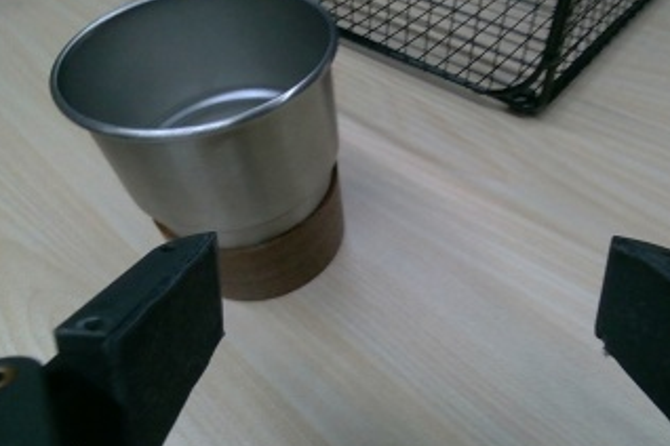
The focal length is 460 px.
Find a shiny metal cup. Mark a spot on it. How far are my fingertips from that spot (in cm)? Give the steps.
Where the fingertips would meet: pixel (400, 247), depth ≈ 11.2 cm
Shiny metal cup: pixel (192, 76), depth ≈ 16.9 cm
Forward = object depth - fingertip depth = 16.9 - 11.2 = 5.7 cm
Right of the fingertips ≈ -7.2 cm
Down from the fingertips ≈ -6.0 cm
Distance = √(forward² + right² + down²) = √(5.7² + (-7.2)² + (-6.0)²) = 11.0 cm
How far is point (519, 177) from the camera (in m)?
0.207
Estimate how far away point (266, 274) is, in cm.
16.1
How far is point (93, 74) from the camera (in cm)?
13.9
